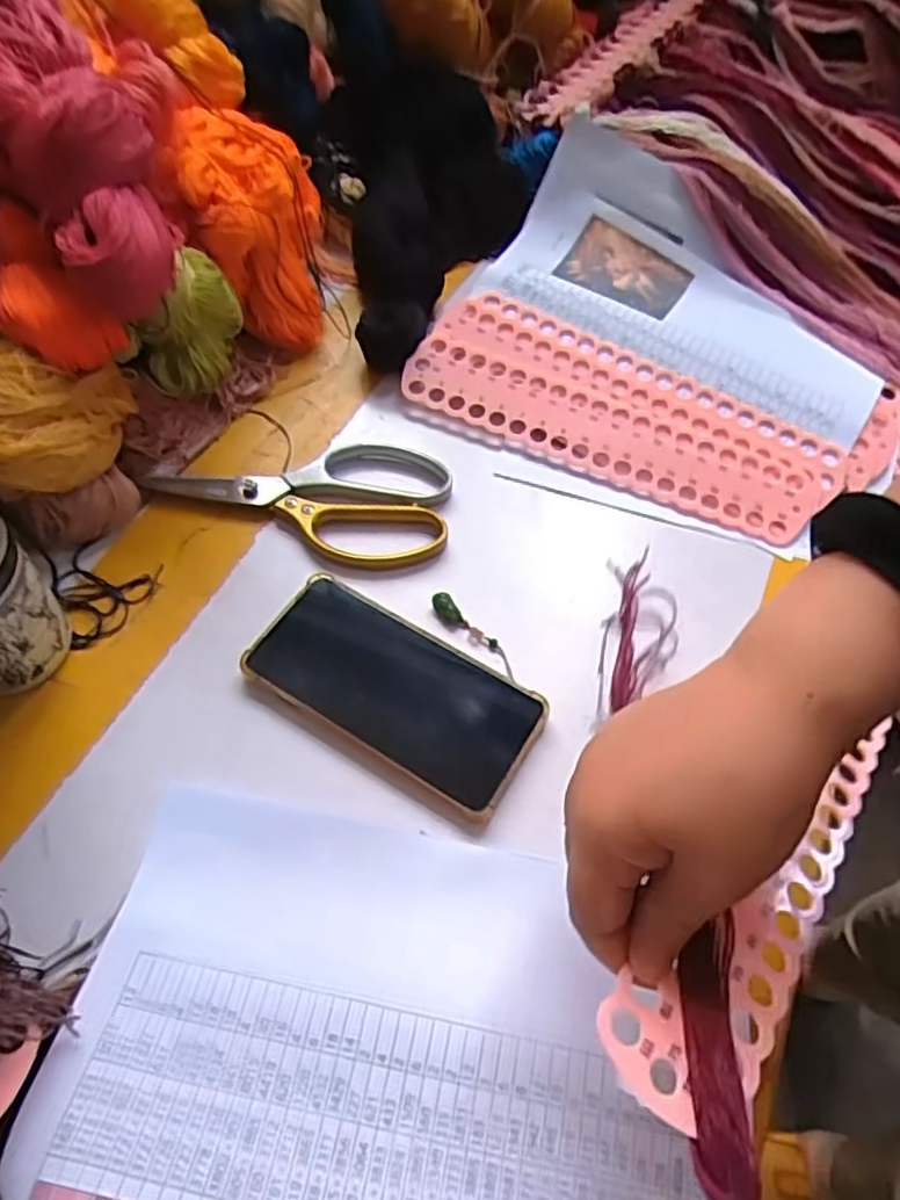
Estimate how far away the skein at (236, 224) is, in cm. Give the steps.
Opposite edges: (175, 110), (321, 336)
Physical size across the line of sight ≈ 19.9 cm
Apparent size = √((321 - 175)² + (336 - 110)²) = 269 px
Focal length ≈ 740 px
Distance from the camera = focal length · physical size / apparent size = 740 · 19.9 / 269 = 54.7 cm
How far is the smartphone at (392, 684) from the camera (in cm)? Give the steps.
Opposite edges: (279, 614), (519, 768)
Physical size across the line of sight ≈ 16.0 cm
Apparent size = √((519 - 279)² + (768 - 614)²) = 285 px
Distance from the camera = focal length · physical size / apparent size = 740 · 16.0 / 285 = 41.5 cm
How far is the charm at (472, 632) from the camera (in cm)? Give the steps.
Opposite edges: (431, 597), (513, 674)
Physical size across the line of sight ≈ 6.6 cm
Apparent size = √((513 - 431)² + (674 - 597)²) = 112 px
Distance from the camera = focal length · physical size / apparent size = 740 · 6.6 / 112 = 43.6 cm
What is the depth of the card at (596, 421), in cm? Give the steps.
Opposite edges: (426, 336), (817, 508)
Physical size across the line of sight ≈ 30.2 cm
Apparent size = √((817 - 426)² + (508 - 336)²) = 427 px
Distance from the camera = focal length · physical size / apparent size = 740 · 30.2 / 427 = 52.3 cm
